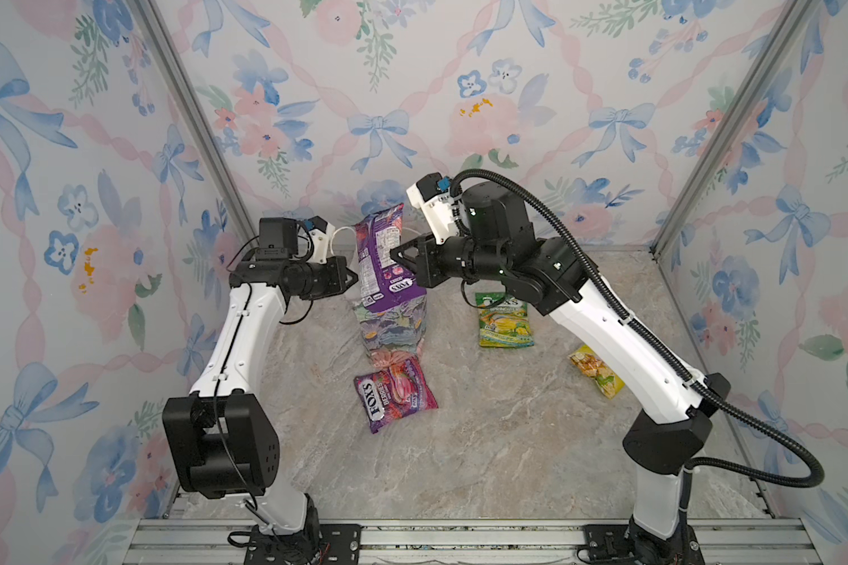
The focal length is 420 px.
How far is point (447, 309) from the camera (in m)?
1.095
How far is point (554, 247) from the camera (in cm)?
49.2
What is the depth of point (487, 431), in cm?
89.4
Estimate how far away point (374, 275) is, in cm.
68.9
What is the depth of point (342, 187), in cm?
111.7
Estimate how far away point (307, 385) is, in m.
0.957
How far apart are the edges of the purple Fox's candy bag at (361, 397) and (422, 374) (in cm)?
14.2
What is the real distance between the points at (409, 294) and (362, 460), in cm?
39.6
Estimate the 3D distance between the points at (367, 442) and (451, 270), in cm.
48.9
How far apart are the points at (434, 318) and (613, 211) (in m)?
0.588
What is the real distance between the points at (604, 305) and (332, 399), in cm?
66.5
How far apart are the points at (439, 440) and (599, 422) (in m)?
0.345
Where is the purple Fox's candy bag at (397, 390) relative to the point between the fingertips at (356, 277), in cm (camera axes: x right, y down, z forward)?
7.8, 24.2, 6.3
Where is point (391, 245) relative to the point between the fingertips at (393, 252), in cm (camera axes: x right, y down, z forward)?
-0.4, -1.1, -0.1
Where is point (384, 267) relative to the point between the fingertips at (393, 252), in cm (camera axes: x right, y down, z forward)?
-1.6, 2.2, 1.8
